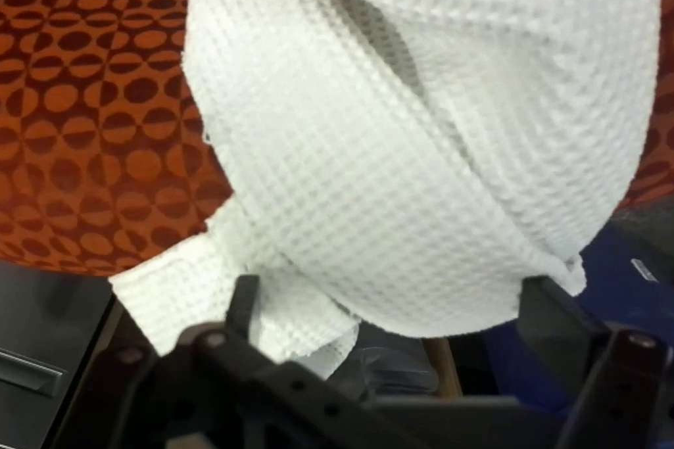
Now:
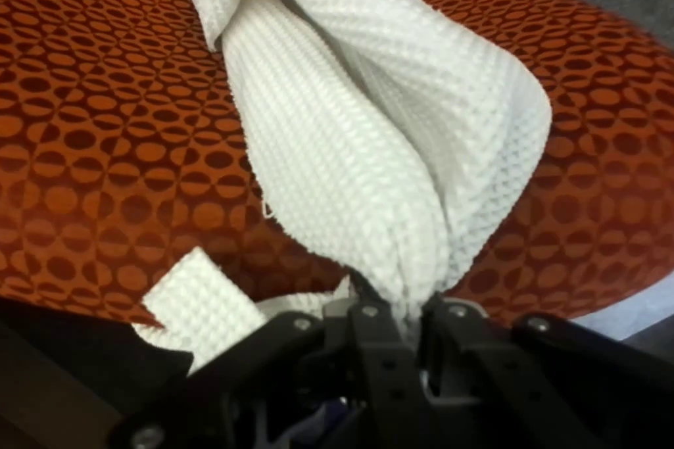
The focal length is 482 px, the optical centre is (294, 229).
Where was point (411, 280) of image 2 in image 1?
moved
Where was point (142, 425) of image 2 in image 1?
on the gripper
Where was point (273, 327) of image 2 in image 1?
on the gripper
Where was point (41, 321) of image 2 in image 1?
hidden
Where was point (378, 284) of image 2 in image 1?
moved
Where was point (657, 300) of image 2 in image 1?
out of view
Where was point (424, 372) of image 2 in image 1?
on the gripper
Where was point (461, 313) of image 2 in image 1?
on the gripper
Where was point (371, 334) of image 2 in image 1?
on the gripper
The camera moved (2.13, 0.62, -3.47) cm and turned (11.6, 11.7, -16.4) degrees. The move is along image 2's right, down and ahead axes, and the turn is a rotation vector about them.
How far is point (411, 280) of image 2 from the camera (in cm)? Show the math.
Match in image 1: it moved, so can't triangulate
Estimated depth ~ 14.1 cm
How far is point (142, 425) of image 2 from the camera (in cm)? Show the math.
Match in image 1: it moves with the camera, so can't triangulate
Estimated depth ~ 8.7 cm
